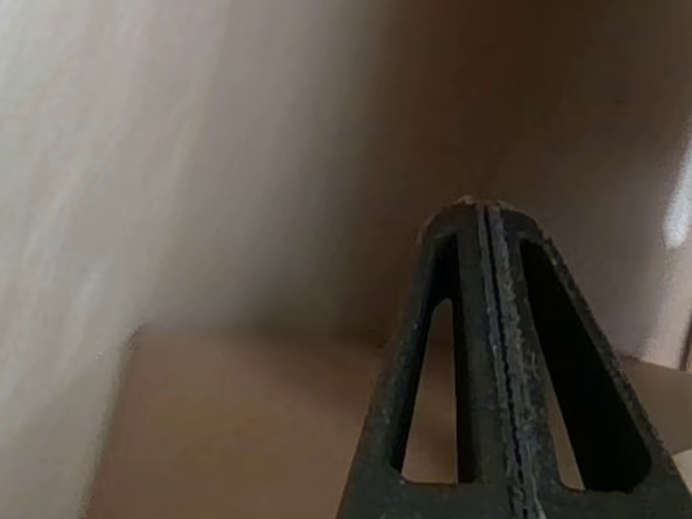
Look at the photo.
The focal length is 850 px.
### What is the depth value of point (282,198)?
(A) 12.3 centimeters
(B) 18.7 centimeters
B

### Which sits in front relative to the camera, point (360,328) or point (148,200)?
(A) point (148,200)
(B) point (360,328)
A

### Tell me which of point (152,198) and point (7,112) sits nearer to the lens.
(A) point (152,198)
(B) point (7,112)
B

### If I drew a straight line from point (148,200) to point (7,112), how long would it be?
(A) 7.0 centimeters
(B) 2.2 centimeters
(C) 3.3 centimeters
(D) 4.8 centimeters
C

